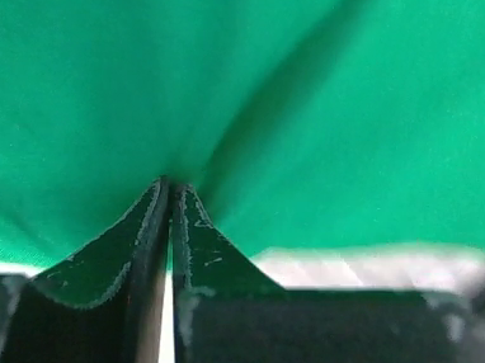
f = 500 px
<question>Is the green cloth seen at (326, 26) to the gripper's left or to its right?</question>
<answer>right</answer>
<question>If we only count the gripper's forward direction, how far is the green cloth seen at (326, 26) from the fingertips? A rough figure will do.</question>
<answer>0.03 m</answer>
